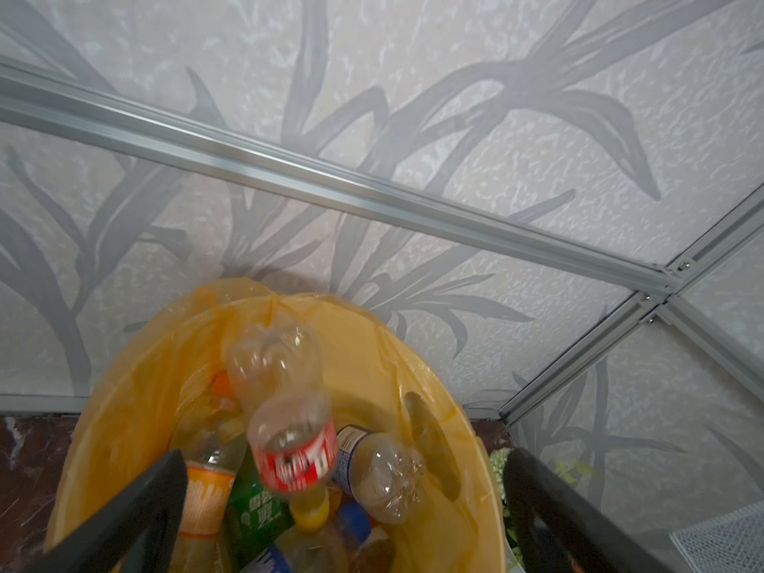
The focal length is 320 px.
Question: To get my fingers lined up with the bin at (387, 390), which way and how far do I move sideways?
Answer: right: 4.4cm

Question: Would the hand remain short of the bin following a 8cm forward move along its axis?
Answer: yes

